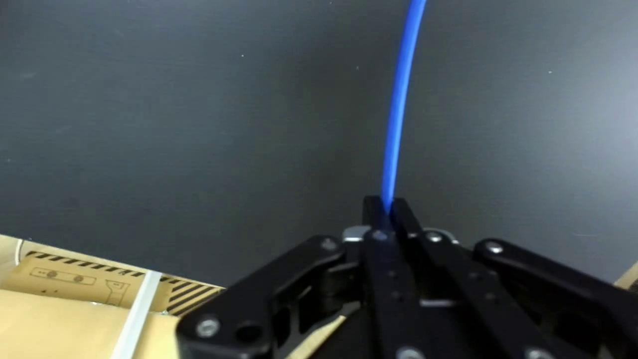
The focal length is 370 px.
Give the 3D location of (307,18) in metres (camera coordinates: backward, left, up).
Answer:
(-0.251, 0.009, 0.112)

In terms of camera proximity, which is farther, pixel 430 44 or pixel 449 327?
pixel 430 44

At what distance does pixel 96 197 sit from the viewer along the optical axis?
11.63 inches

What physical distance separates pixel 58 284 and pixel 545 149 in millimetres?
1258

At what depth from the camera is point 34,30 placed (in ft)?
0.767

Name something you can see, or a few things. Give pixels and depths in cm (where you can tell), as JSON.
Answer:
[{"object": "cable", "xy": [398, 100]}, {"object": "cardboard box", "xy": [65, 319], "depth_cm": 96.7}]

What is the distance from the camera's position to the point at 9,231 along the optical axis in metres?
0.299

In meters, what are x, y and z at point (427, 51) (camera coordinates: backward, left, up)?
(-0.273, -0.080, 0.097)

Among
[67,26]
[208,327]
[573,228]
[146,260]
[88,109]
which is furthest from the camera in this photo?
[573,228]

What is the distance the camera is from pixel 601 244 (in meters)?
0.401

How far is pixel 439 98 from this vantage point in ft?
0.963

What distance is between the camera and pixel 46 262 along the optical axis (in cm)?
110.7

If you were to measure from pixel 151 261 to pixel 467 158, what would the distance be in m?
0.299

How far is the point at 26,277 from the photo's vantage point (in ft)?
3.410

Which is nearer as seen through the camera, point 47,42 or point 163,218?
point 47,42

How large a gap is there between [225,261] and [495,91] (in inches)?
10.99

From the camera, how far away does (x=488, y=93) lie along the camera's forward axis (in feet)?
0.975

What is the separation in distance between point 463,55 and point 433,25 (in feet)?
0.112
